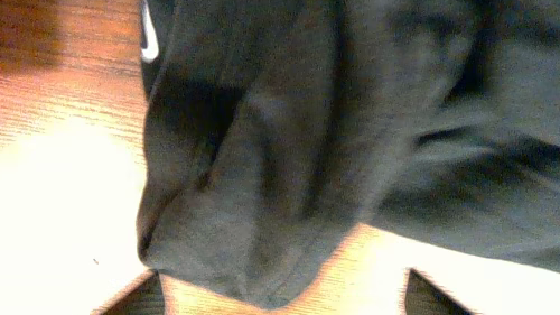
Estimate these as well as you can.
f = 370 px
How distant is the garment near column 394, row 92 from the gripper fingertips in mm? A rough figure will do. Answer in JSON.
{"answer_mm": 75}
